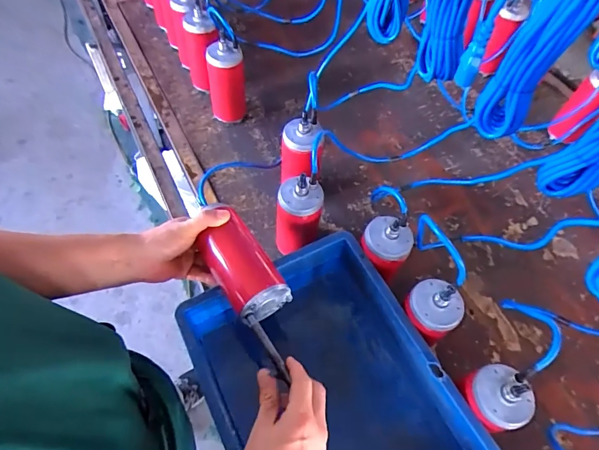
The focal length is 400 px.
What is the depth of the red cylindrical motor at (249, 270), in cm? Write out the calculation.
Endpoints: (203, 209), (273, 313)
True size ~ 17.3 cm
Size in the image = sqrt((273 - 203)**2 + (313 - 209)**2) = 125 px
Depth = focal length * true size / size in the image = 400 * 17.3 / 125 = 55.4 cm
